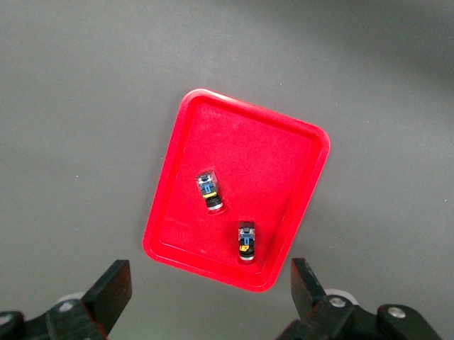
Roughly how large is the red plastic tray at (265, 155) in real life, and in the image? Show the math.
Physical span ≈ 32.9 cm
Edges: (205, 275), (261, 107)
Apparent span = √((261 - 205)² + (275 - 107)²) = 177 px
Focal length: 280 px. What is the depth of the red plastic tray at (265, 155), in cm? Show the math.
Distance = focal length · physical span / apparent span = 280 · 32.9 / 177 = 52.0 cm
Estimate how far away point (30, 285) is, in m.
0.578
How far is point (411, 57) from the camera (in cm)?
45.7
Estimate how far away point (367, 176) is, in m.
0.501
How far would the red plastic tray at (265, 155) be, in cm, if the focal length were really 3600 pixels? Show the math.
Distance = focal length · physical span / apparent span = 3600 · 32.9 / 177 = 669.2 cm
